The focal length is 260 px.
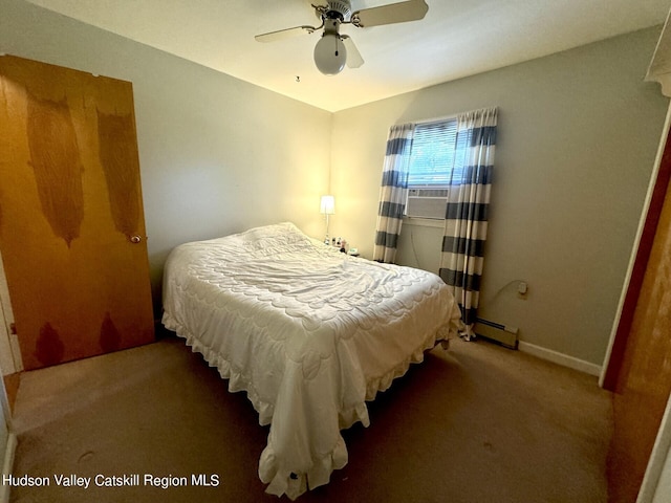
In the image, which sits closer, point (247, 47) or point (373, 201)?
point (247, 47)

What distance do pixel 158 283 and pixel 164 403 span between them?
1303 millimetres

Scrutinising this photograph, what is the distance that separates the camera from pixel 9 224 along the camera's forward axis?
1736mm

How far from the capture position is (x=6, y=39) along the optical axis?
176 cm

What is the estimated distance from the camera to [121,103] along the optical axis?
1.99 m

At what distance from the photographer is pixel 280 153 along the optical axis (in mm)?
3359

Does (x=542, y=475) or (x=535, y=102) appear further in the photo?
(x=535, y=102)

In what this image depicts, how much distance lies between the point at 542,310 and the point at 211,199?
3412 millimetres

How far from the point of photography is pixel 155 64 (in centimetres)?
233

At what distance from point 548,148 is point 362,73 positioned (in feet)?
6.02

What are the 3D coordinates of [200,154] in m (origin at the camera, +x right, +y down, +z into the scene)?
(-1.38, -1.00, 2.69)

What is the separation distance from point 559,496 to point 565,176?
2.18 m

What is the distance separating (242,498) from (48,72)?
2.77 meters

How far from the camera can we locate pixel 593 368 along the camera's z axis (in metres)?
2.13

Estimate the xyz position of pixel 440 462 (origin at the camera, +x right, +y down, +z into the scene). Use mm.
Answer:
(543, 1089, 1353)

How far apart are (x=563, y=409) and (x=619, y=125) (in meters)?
2.07

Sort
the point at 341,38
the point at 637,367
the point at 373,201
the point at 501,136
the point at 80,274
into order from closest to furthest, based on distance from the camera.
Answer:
the point at 637,367, the point at 341,38, the point at 80,274, the point at 501,136, the point at 373,201

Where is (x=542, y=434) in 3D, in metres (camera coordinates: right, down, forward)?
(1.22, 1.08, 1.54)

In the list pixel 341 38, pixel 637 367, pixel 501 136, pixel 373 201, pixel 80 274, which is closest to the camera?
pixel 637 367

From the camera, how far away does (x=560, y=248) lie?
7.36ft

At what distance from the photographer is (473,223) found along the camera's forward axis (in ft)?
8.41

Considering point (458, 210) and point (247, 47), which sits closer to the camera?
point (247, 47)

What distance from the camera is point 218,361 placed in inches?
65.2
